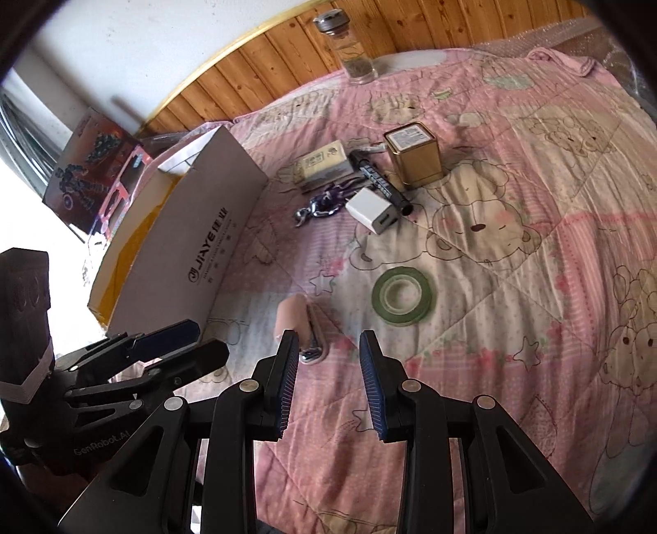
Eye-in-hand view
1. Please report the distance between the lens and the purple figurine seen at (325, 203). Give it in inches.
That's 11.1 in.
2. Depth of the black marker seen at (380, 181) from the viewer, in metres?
The black marker seen at (380, 181) sits about 0.246 m away.
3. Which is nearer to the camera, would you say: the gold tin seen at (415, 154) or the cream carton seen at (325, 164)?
The gold tin is nearer the lens.
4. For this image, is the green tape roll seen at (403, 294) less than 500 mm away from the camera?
yes
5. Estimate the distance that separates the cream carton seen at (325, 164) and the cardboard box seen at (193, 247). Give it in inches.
Estimated: 7.4 in.
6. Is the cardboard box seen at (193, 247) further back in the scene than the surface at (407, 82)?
no
